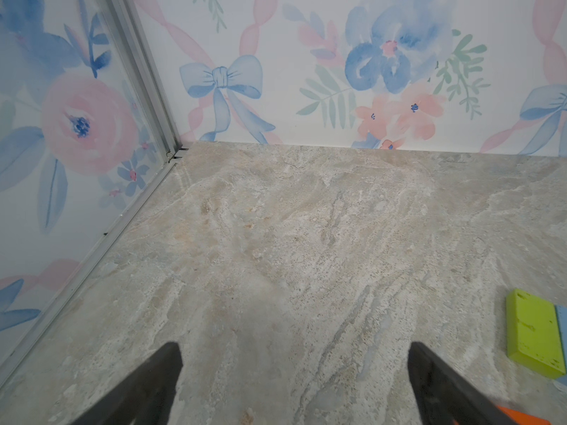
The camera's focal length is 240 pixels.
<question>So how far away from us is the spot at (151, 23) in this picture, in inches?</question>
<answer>15.1</answer>
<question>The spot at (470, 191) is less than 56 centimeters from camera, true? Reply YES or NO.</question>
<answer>YES</answer>
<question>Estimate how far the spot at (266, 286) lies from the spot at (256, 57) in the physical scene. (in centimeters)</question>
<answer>34.0</answer>
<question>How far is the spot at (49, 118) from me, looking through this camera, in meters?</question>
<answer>0.294</answer>
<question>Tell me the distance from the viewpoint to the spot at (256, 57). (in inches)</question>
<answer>15.4</answer>
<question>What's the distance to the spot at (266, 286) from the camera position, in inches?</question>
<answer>9.6</answer>
